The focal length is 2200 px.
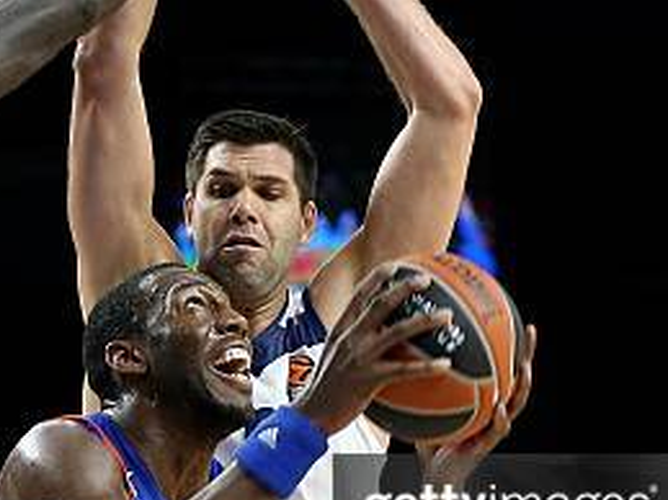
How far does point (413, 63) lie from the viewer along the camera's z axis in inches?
204

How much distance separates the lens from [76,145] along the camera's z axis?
5126 mm

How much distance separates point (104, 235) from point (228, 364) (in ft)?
3.67

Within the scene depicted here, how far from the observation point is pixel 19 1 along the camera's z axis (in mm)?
3758

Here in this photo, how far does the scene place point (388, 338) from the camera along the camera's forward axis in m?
3.24

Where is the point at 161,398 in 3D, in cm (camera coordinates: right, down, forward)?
(-31, 27, 398)

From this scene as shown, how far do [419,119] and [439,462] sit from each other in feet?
5.43

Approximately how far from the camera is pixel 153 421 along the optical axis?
13.1 feet

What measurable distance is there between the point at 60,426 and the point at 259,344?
1.11 m

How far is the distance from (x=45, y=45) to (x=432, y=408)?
3.03ft

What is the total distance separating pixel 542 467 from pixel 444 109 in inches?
479

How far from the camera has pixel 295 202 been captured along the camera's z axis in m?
5.11

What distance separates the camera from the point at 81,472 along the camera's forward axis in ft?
12.2

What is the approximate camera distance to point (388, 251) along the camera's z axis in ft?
16.7

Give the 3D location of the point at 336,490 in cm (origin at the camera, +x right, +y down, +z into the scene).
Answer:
(1, 57, 516)

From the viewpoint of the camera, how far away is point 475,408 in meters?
3.45

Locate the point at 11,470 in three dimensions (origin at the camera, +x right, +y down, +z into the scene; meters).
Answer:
(-0.57, 0.39, 3.83)
